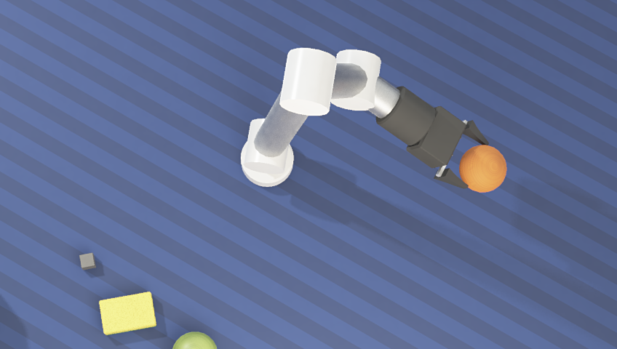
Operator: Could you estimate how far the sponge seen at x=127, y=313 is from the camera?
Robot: 225 cm
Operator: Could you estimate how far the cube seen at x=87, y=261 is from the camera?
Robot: 228 cm
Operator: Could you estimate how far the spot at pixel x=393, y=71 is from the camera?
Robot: 241 cm
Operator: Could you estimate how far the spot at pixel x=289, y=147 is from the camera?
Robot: 233 cm
